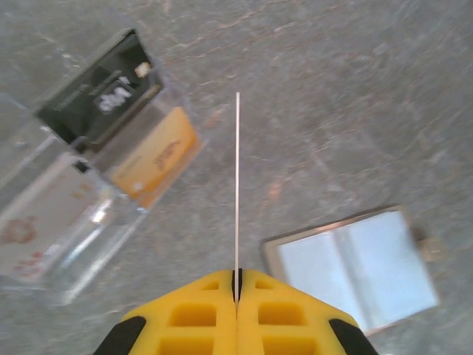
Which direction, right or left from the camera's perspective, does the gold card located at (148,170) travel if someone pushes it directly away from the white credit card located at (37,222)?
right
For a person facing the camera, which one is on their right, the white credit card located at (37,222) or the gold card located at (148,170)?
the white credit card
